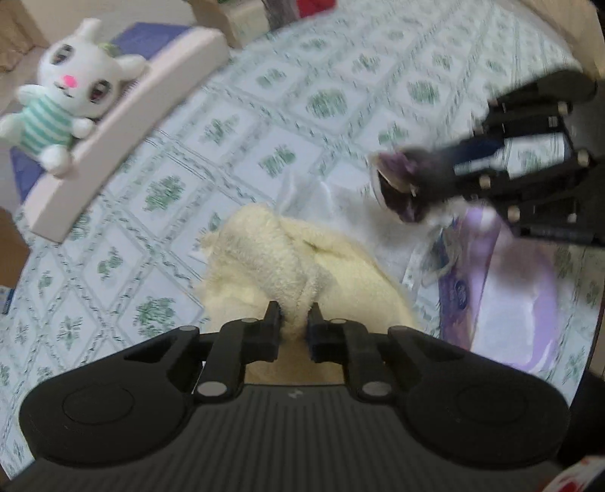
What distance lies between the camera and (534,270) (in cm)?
15.4

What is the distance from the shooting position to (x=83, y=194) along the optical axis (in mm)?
276

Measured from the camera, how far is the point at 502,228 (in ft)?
0.55

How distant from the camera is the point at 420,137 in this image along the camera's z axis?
0.28 meters

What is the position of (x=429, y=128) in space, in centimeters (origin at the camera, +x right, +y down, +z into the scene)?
(15.8, -13.0, 28.7)

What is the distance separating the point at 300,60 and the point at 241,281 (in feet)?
1.06

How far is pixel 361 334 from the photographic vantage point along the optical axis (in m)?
0.09

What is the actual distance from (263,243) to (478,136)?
0.491 ft

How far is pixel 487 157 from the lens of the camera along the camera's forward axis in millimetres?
145

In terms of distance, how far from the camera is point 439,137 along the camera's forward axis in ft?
0.93

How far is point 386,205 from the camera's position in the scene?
181mm

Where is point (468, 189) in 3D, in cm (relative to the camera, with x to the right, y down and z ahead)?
(10.0, -2.9, 13.9)

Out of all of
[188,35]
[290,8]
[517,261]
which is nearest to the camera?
[517,261]

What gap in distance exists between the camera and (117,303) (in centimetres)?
25.0

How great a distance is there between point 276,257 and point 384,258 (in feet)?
0.42

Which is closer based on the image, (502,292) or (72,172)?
(502,292)

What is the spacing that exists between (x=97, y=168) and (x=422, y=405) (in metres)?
0.37

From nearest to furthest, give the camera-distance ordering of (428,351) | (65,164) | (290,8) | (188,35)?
(428,351)
(65,164)
(188,35)
(290,8)

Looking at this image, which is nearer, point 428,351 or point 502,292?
point 428,351

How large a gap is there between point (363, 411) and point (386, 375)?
0.01 m

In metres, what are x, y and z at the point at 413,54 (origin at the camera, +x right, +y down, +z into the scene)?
(0.181, -0.282, 0.334)

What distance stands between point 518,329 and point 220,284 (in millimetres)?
219

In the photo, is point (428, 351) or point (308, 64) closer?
point (428, 351)
